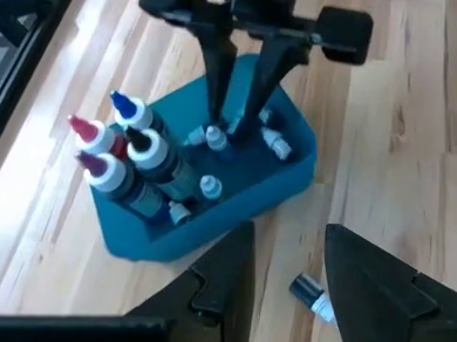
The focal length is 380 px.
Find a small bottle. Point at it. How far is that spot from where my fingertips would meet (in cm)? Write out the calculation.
Where the fingertips would meet: pixel (296, 242), depth ≈ 11.0 cm
Small bottle: pixel (111, 178), depth ≈ 28.5 cm
Ahead = object depth − fingertip depth = 28.5 − 11.0 = 17.5 cm
Right of the fingertips ≈ -12.3 cm
Down from the fingertips ≈ -1.8 cm
Total distance = √(ahead² + right² + down²) = √(17.5² + (-12.3)² + (-1.8)²) = 21.5 cm
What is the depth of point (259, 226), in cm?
34.4
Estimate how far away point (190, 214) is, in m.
0.349
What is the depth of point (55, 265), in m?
0.370
